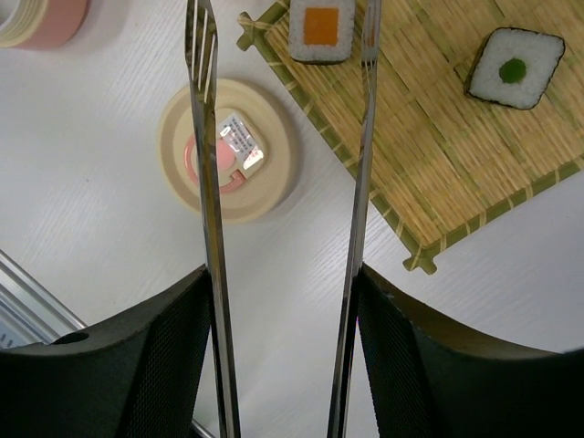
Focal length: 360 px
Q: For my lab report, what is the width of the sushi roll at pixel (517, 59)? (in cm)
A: 4.3 cm
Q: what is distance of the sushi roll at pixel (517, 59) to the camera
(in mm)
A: 207 mm
